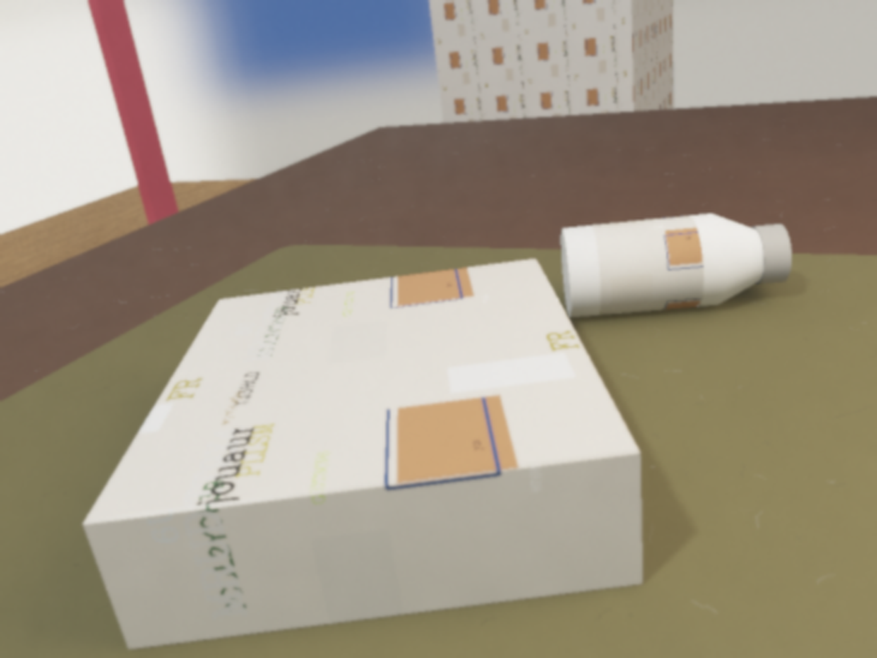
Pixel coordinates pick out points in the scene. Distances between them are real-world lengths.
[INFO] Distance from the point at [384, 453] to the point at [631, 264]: 20.7 cm
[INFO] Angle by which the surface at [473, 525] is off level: 90 degrees
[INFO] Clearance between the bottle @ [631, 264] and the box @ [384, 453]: 2.3 cm
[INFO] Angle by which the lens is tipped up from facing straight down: 67 degrees
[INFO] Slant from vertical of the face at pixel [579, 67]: 0 degrees
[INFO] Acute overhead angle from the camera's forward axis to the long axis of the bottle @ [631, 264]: 84 degrees
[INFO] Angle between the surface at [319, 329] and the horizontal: 0 degrees
